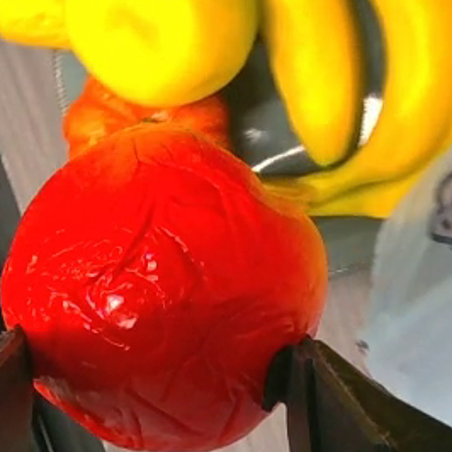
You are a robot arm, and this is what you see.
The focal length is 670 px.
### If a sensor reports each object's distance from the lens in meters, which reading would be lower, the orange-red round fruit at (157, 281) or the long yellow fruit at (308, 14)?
the orange-red round fruit

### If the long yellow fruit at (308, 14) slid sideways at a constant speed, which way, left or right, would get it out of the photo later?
left

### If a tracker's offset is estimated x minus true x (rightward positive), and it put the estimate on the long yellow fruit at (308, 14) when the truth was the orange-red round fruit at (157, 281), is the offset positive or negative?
positive

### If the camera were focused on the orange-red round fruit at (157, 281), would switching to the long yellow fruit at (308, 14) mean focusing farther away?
yes

